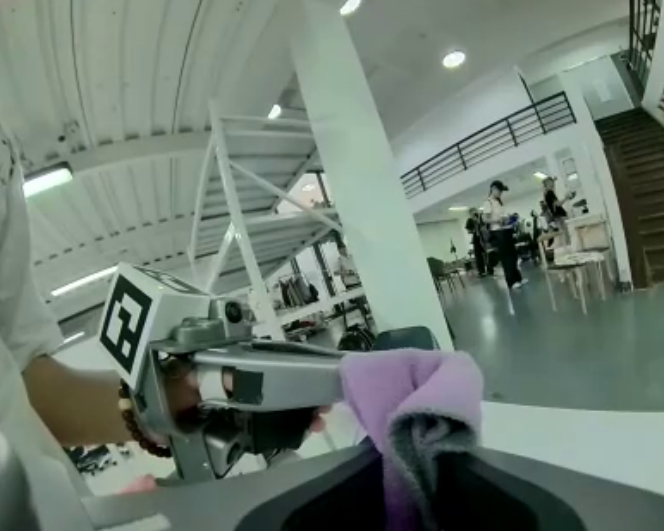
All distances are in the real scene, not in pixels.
Distance (point [527, 420], point [444, 323])	30.9 inches
point [413, 253] depth	45.6 inches
point [413, 253] to point [614, 392] straight line	46.0 inches
point [611, 126] distance from viewpoint	123.7 inches
point [527, 420] depth value	15.0 inches
greater camera distance (point [444, 323], point [210, 217])	Point [210, 217]
closer: point [614, 392] or point [541, 356]	Point [614, 392]
